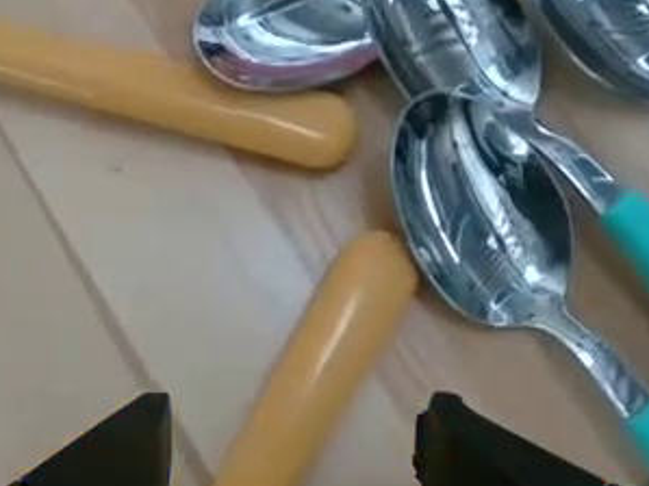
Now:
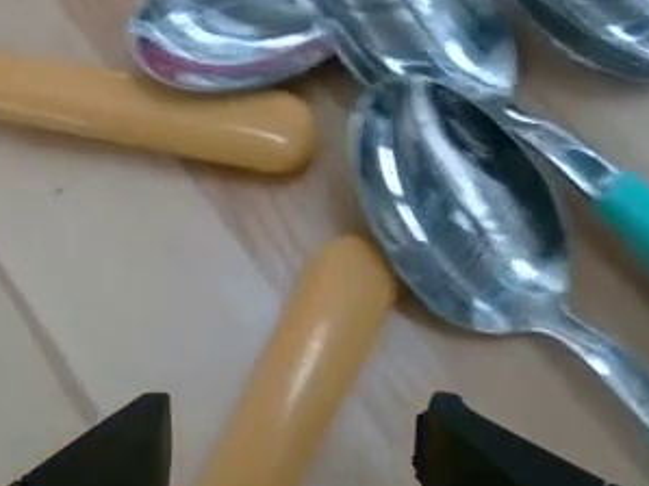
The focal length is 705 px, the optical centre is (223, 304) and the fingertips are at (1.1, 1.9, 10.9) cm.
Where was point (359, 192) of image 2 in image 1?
[393, 194]
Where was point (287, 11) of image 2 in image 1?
[342, 18]
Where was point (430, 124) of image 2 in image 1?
[462, 137]
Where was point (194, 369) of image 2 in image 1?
[231, 340]
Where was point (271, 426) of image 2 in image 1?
[301, 394]
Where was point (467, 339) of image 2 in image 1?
[475, 329]
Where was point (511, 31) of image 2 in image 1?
[539, 50]
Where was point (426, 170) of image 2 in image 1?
[455, 179]
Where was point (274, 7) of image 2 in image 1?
[331, 13]
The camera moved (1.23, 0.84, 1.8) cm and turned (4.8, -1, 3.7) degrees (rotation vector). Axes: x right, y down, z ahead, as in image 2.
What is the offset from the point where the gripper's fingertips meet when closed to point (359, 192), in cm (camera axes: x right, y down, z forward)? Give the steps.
In image 1: (393, 194)
Lens distortion: small
Without the rotation = (393, 194) rotated by (-4.8, 1, -3.7) degrees = (399, 242)
Disparity in y = 242 - 192 = 50 px
Pixels from centre = 242 - 304 = -62 px
Depth = (focal length × move down - pixels from centre × move ahead) / disparity = (705 × 0.84 - (-62) × 1.8) / 50 = (592.2 - (-111.6)) / 50 = 703.8 / 50 = 14.1 cm
Right of the camera = (x - centre x) × depth / focal length = (359 - 223) × 14.1 / 705 = 2.7 cm
Down from the camera = (y - centre y) × depth / focal length = (192 - 304) × 14.1 / 705 = -2.2 cm
Offset = (right, down, depth) - fingertips = (2.7, -2.2, 14.1) - (1.1, 1.9, 10.9) = (1.6, -4.1, 3.2) cm
Is that point where the fingertips would close? no
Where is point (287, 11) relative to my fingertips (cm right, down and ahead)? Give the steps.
In image 1: (342, 18)
Lens distortion: small
Without the rotation = (342, 18) rotated by (-4.8, 1, -3.7) degrees = (335, 77)
Disparity in y = 77 - 11 = 66 px
Pixels from centre = 77 - 304 = -227 px
Depth = (focal length × move down - pixels from centre × move ahead) / disparity = (705 × 0.84 - (-227) × 1.8) / 66 = (592.2 - (-408.6)) / 66 = 1000.8 / 66 = 15.2 cm
Right of the camera = (x - centre x) × depth / focal length = (287 - 223) × 15.2 / 705 = 1.4 cm
Down from the camera = (y - centre y) × depth / focal length = (11 - 304) × 15.2 / 705 = -6.3 cm
Offset = (right, down, depth) - fingertips = (1.4, -6.3, 15.2) - (1.1, 1.9, 10.9) = (0.3, -8.2, 4.3) cm
Is that point where the fingertips would close? no
